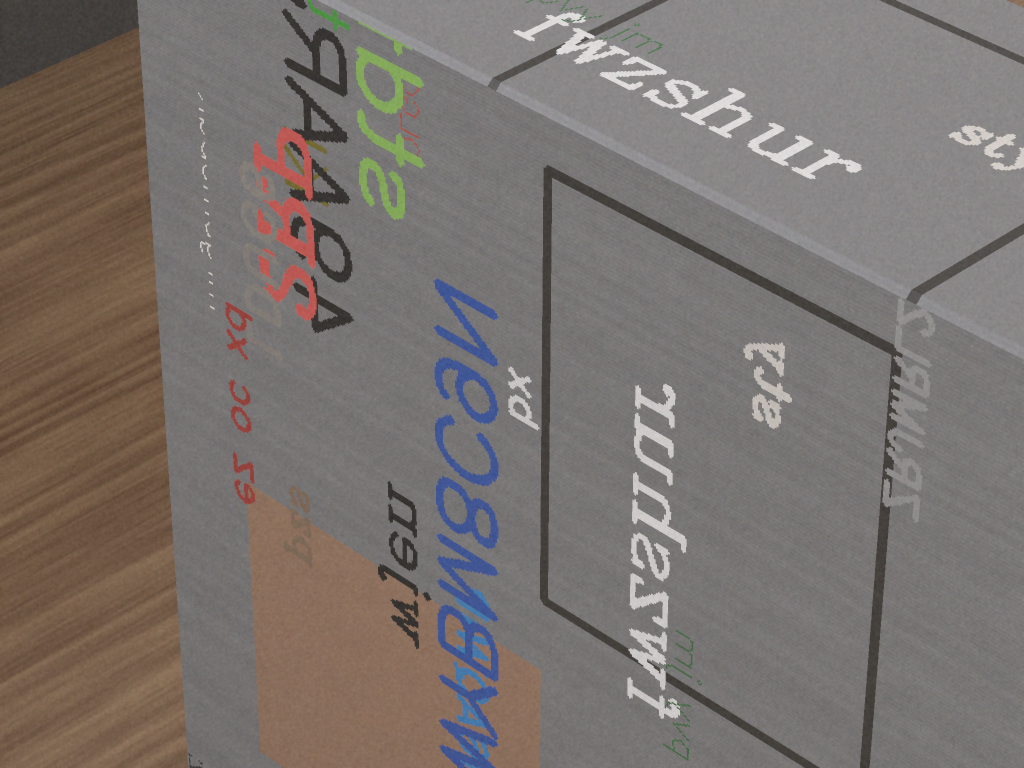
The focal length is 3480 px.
1. From where this photo was taken, how far away is pixel (190, 407)?
1: 36.6 in 2: 8.6 in 3: 17.7 in
3
2. From where this photo was taken, how far away is pixel (1023, 468)?
1: 19.0 in 2: 13.4 in 3: 9.5 in 4: 6.7 in
2
3. From where this photo was taken, how far away is pixel (372, 21)?
1: 7.1 in 2: 1.5 in 3: 15.3 in 4: 3.3 in
3
4. From where this photo was taken, how far away is pixel (666, 762)?
1: 2.2 in 2: 8.3 in 3: 4.3 in 4: 15.9 in
4
5. From where this photo was taken, how far away is pixel (855, 455)?
1: 23.9 in 2: 14.1 in 3: 40.6 in
2
6. From where this photo was taken, how far away is pixel (866, 707)?
1: 7.0 in 2: 14.7 in 3: 31.1 in
2
7. i need the depth for pixel (73, 384)
1: 9.6 in 2: 33.7 in 3: 18.0 in 4: 63.1 in
2
8. What distance separates pixel (372, 21) from pixel (190, 407)?
1: 3.1 in 2: 1.6 in 3: 6.3 in
1
